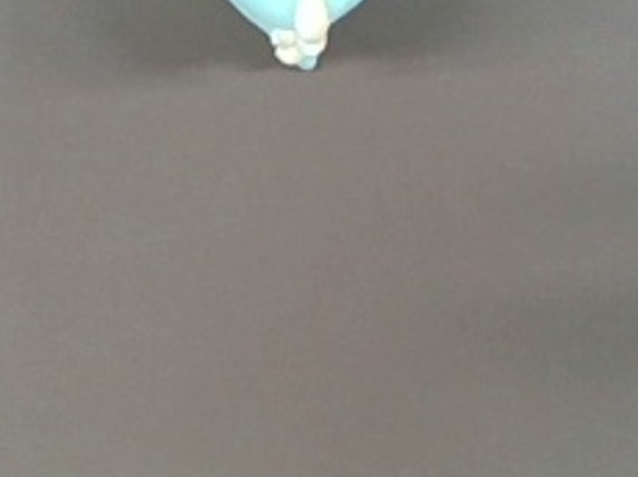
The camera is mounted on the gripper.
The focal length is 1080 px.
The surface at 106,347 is 0.0 cm above the tabletop.
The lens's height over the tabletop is 59.0 cm.
